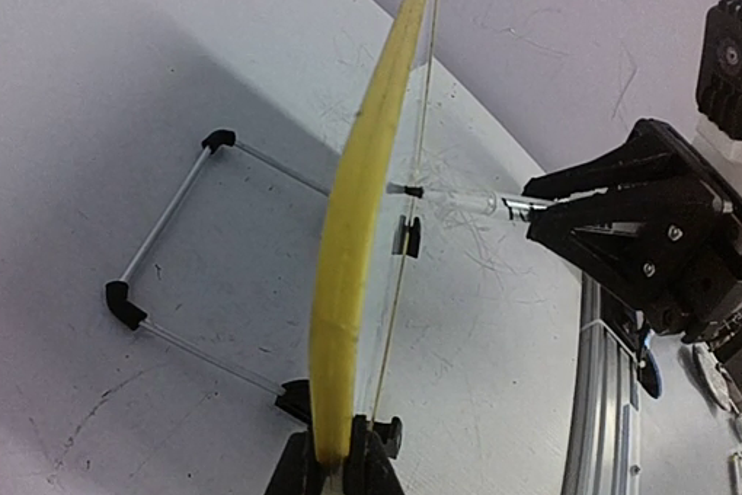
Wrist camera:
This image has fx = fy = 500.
**Question:** For the fingers to point straight at the yellow-rimmed whiteboard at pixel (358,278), how much horizontal and vertical travel is needed?
1) right by 0.002 m, up by 0.052 m 2) right by 0.002 m, down by 0.052 m
**Answer:** 1

